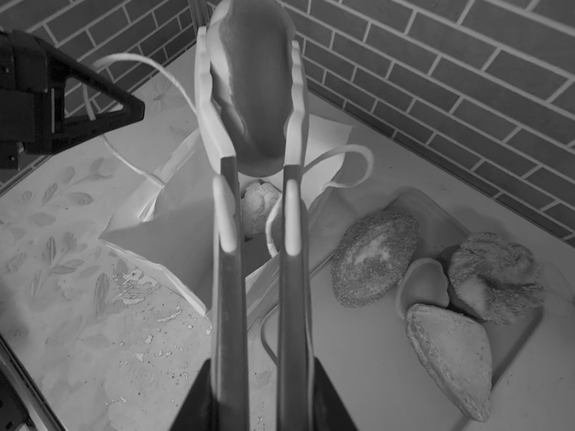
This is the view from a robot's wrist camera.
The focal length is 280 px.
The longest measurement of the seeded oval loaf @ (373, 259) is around 16 cm.
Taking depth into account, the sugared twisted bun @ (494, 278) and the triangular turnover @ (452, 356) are 12 cm apart.
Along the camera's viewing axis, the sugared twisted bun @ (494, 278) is 41 cm out.
